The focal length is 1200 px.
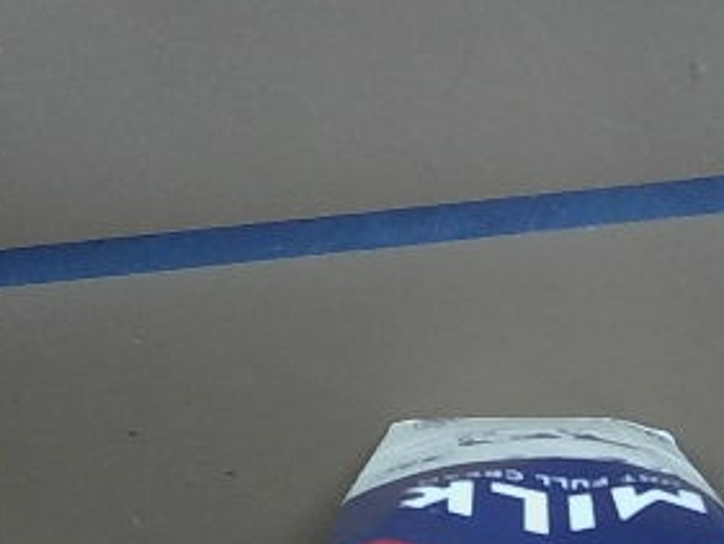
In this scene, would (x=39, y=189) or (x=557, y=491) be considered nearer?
(x=557, y=491)

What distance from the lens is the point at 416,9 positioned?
0.31 m

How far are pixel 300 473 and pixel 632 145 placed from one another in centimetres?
12.2

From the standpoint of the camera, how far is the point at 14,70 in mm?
325

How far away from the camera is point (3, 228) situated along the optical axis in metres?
0.33

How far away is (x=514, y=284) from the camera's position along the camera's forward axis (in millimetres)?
311

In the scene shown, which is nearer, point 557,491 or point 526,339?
point 557,491

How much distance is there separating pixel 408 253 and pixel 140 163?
0.07 metres

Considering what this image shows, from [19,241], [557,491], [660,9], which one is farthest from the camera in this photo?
[19,241]

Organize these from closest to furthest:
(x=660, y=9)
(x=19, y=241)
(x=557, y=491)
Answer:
(x=557, y=491), (x=660, y=9), (x=19, y=241)

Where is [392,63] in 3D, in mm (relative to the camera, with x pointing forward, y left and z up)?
(314, -8, 54)

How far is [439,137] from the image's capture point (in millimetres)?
313

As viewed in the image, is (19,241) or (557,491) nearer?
(557,491)

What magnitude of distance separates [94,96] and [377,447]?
4.62 inches

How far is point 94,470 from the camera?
0.33 m

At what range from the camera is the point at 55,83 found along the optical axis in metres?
0.32

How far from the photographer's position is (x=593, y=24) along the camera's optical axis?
308mm

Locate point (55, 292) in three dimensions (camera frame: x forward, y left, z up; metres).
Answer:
(0.325, 0.079, -0.005)

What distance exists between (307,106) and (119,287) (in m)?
0.07

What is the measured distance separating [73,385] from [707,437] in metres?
0.17

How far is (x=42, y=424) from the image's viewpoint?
0.33 metres

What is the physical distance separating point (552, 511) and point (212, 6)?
0.623ft

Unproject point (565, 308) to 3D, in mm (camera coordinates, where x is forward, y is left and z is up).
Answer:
(310, -53, -9)
